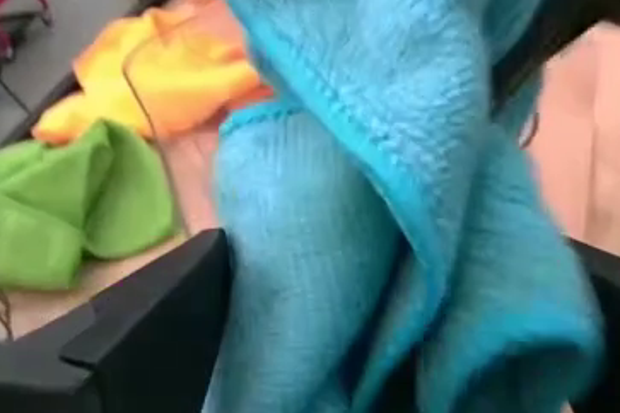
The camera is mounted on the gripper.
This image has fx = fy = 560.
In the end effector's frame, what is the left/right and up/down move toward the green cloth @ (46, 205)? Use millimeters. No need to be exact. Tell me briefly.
Go 207 mm to the left and 109 mm down.
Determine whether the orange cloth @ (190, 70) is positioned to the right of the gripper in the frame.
No
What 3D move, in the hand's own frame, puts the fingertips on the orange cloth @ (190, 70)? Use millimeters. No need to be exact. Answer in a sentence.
The gripper should go 128 mm to the left, 38 mm down and 405 mm forward.
